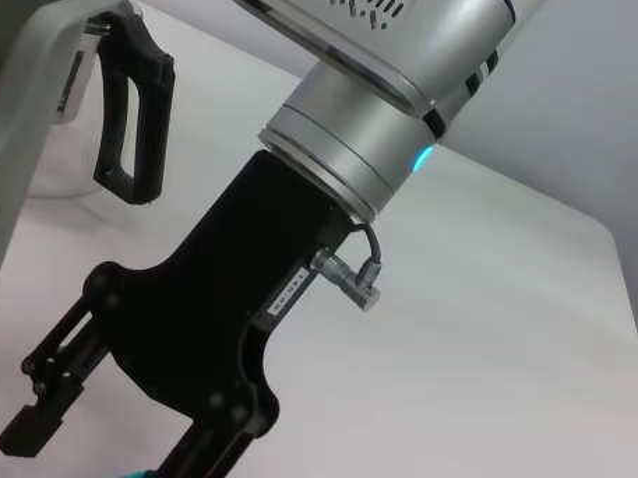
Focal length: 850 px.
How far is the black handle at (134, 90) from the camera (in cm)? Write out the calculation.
Actual span: about 11.4 cm
Edge pixels: (133, 203), (135, 11)
Span in the image = sqrt((135 - 133)^2 + (203 - 11)^2) = 192 px
Distance = focal length * actual span / span in the image = 850 * 11.4 / 192 = 50.5 cm
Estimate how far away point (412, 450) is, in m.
0.45
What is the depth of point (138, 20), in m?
0.49
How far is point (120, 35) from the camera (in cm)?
47.9
